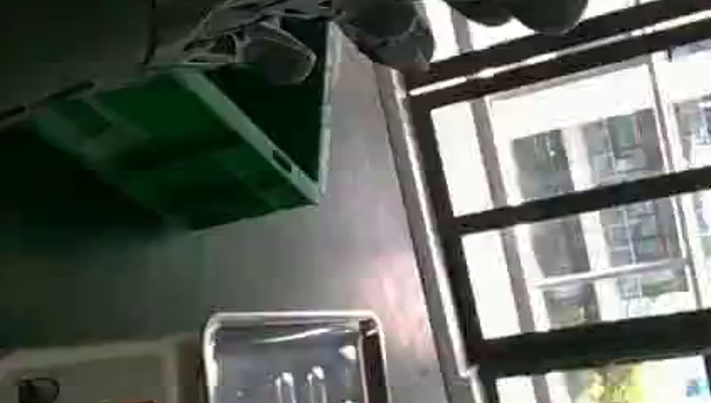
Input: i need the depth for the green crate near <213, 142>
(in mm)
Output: About 419 mm from the camera.
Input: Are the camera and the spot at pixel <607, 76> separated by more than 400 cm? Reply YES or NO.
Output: NO
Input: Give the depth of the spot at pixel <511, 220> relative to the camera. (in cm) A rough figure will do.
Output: Its depth is about 195 cm.
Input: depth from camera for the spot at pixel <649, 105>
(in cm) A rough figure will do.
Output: The camera is 179 cm from the spot at pixel <649, 105>.
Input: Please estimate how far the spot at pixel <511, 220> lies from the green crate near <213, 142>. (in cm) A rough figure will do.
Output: Roughly 161 cm.
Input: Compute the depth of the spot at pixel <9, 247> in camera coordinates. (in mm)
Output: The camera is 381 mm from the spot at pixel <9, 247>.
